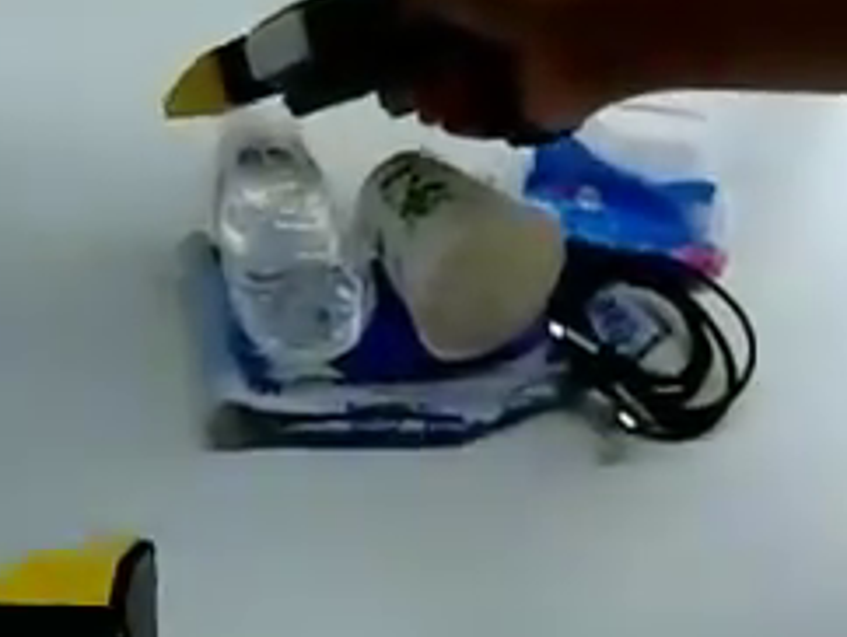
Q1. How wide must the gripper open to fit around the white paper cup in millimetres? No need to be exact.
A1. 67 mm

Q2. How far does the white paper cup at column 463, row 246 sit from the blue packet at column 635, row 194 in millimetres? No need to be exact.
A2. 195 mm

Q3. Which is further into the scene, the blue packet or the white paper cup?
A3. the blue packet

Q4. Calculate the distance from the white table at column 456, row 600 to the flat blue-and-white sheet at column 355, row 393. Answer in millimetres. No need to be exact.
A4. 93 mm

Q5. Range to the white table in millimetres? No need to be exact.
A5. 231 mm

Q6. What's your best estimate of how long the white paper cup is in millimetres? No need to be exact.
A6. 95 mm

